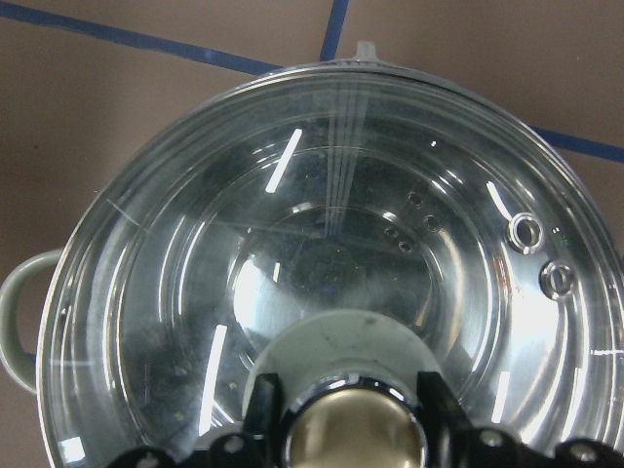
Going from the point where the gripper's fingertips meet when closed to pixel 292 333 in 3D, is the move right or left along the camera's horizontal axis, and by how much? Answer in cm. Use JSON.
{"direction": "left", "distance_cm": 1.9}

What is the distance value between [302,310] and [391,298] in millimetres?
47

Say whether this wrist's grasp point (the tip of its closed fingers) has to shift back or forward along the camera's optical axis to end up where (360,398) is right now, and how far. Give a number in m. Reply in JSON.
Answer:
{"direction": "back", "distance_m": 0.032}

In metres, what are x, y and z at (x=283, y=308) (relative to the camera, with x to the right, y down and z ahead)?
(-0.016, 0.038, 0.228)

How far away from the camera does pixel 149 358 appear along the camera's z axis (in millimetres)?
208

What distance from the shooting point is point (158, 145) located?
0.177m

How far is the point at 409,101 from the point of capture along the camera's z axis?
183mm

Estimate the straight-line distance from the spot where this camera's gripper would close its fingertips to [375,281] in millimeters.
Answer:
84

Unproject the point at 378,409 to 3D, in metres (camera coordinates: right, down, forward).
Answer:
(0.018, 0.050, 0.128)

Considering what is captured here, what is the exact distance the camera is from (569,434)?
0.639 feet

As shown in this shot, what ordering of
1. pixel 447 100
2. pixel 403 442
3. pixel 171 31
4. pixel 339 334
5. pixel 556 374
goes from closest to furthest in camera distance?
1. pixel 403 442
2. pixel 339 334
3. pixel 447 100
4. pixel 556 374
5. pixel 171 31

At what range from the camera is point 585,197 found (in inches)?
7.00

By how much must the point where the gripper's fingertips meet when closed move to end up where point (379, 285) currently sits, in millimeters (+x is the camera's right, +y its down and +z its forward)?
(22, -31, 75)

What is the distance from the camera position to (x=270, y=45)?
0.303 meters

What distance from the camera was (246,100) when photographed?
0.588 ft

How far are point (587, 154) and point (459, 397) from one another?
194mm

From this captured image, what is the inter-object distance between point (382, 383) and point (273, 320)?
4.13 inches

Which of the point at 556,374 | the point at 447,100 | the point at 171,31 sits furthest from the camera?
the point at 171,31

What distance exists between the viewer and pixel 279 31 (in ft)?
0.991

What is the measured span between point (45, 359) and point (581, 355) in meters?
0.221

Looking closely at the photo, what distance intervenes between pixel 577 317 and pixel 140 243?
7.49 inches

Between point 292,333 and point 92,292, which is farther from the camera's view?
point 92,292

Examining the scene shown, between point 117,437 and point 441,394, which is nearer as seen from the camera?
point 441,394

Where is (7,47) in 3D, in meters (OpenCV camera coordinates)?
(-0.207, -0.126, 0.304)

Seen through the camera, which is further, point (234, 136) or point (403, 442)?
point (234, 136)

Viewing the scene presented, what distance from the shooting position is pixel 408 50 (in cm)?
30.3

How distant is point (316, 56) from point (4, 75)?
0.695 ft
